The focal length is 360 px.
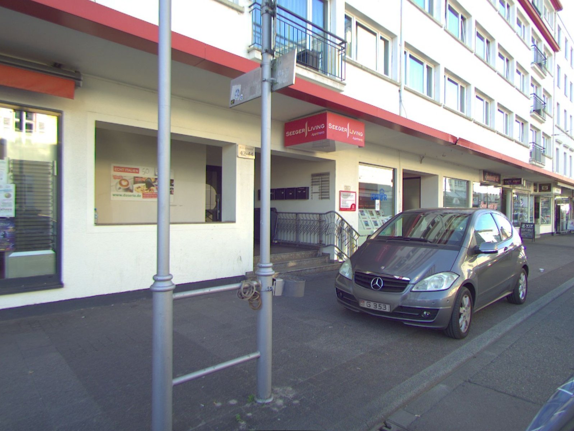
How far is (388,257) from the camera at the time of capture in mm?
4748

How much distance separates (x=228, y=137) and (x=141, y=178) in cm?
232

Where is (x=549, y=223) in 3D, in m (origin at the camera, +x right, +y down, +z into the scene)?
(17.77, 0.51, 24.34)

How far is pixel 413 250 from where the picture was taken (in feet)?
15.5

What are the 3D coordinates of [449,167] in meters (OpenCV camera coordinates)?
(6.20, -1.74, 13.64)

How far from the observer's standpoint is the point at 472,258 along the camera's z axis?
4558mm

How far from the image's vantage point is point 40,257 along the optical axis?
4.93 meters

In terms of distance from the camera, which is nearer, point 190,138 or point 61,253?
point 61,253

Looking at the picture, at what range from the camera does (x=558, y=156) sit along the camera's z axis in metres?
25.6

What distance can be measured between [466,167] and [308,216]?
8.61 m

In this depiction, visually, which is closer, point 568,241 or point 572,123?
point 568,241

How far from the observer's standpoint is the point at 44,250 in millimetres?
4952

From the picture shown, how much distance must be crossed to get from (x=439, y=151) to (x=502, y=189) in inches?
340

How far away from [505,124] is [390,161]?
1191cm

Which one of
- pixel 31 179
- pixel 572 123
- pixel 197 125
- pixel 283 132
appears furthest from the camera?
pixel 572 123

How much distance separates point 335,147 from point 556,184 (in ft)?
63.4

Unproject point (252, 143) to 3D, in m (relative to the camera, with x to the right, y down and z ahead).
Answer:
(-0.70, -1.40, 7.21)

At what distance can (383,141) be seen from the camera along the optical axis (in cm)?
1015

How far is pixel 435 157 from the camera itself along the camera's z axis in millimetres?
12887

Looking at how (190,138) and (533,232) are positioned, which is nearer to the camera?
(190,138)

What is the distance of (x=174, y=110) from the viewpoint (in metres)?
2.25

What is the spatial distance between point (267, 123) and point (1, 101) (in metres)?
4.05

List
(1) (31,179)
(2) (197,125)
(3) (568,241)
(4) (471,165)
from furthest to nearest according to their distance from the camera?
1. (3) (568,241)
2. (4) (471,165)
3. (2) (197,125)
4. (1) (31,179)
